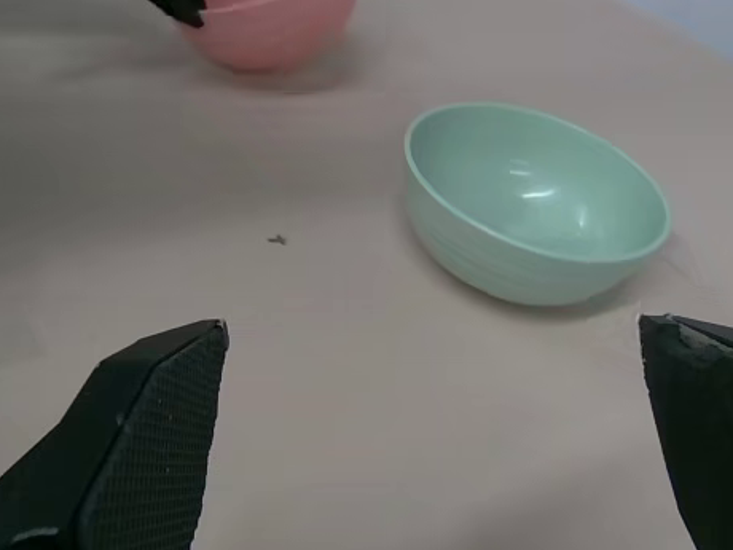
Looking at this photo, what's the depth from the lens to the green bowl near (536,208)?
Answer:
0.334 m
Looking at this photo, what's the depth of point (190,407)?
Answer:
0.085 m
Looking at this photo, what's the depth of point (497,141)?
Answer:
0.329 m
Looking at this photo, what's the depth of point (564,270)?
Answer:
0.249 m
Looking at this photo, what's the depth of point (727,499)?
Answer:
0.075 m
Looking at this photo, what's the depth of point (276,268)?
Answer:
0.277 m
